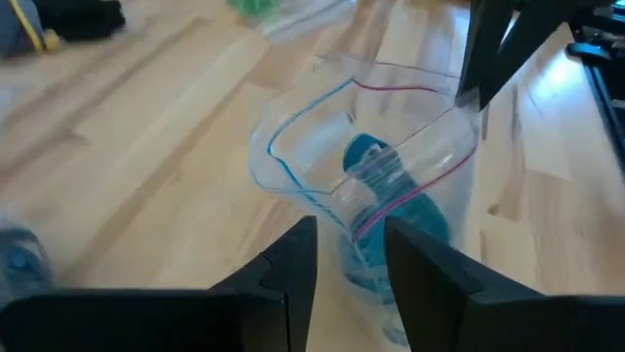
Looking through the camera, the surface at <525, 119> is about 0.36 m away.
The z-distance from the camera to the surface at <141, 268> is 0.22 m.
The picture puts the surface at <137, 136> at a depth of 0.30 m.
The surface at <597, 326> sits 0.03 m from the camera.
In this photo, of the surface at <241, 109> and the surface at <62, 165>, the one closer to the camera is the surface at <62, 165>.
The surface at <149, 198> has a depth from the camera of 0.26 m.
